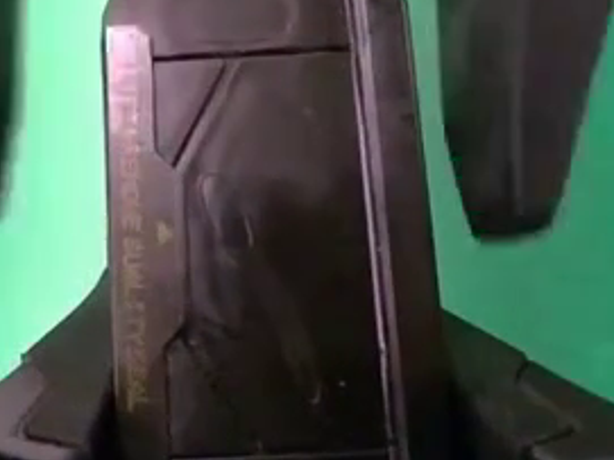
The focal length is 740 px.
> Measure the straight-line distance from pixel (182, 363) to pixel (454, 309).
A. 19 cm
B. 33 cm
A
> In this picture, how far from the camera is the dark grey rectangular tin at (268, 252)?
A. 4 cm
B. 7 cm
B
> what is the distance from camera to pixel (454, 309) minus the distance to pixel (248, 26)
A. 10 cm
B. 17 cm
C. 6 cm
B
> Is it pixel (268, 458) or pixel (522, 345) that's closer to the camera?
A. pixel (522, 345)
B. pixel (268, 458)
B
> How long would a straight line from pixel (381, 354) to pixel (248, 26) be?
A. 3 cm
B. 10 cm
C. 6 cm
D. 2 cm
A
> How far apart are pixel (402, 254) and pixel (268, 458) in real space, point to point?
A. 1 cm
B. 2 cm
B
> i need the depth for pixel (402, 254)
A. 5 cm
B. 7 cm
B
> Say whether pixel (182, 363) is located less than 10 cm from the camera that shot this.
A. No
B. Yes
B
